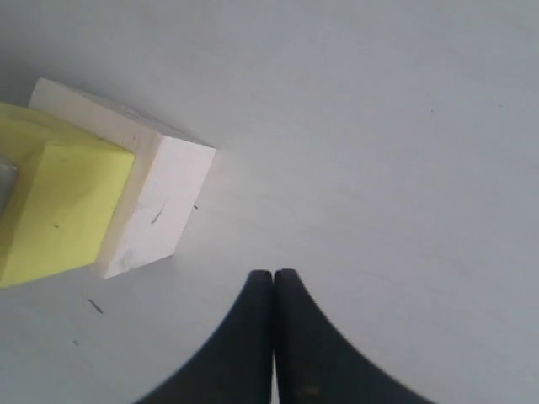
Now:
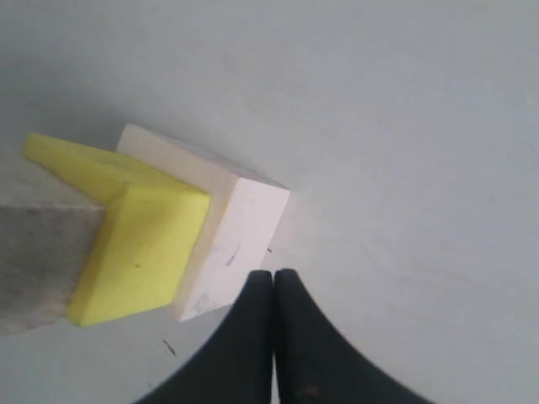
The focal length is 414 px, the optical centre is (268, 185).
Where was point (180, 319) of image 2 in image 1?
[105, 276]
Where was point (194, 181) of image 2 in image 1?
[116, 139]
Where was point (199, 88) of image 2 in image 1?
[118, 39]
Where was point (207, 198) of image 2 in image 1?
[131, 156]
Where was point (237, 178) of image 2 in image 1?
[162, 137]
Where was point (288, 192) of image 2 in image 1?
[214, 150]
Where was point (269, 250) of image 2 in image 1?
[195, 207]
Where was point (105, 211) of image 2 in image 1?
[18, 170]
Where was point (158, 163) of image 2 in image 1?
[76, 119]
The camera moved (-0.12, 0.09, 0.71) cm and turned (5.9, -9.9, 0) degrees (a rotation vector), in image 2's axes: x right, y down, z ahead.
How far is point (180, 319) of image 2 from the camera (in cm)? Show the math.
Match in image 1: (105, 276)
Lens distortion: small
Without the rotation = (105, 276) rotated by (-5.9, 9.9, 0) degrees = (180, 316)
Disparity in y = 316 - 319 = -3 px, too small to triangulate
Depth by eye ≈ 21.5 cm
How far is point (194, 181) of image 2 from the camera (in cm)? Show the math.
Match in image 1: (116, 139)
Lens distortion: small
Without the rotation = (116, 139) rotated by (-5.9, 9.9, 0) degrees = (194, 183)
Disparity in y = 183 - 181 = 2 px, too small to triangulate
Depth by eye ≈ 21.6 cm
